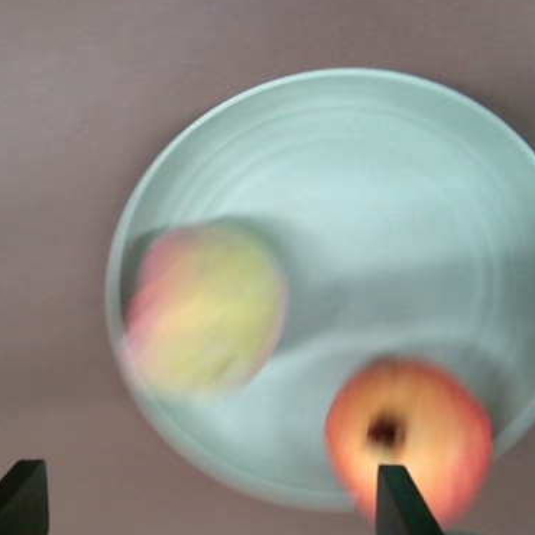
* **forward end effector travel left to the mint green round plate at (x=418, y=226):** 12.2 cm
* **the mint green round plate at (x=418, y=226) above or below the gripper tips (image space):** above
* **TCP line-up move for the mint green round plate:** right by 9.4 cm, up by 6.8 cm
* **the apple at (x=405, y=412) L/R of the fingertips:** right
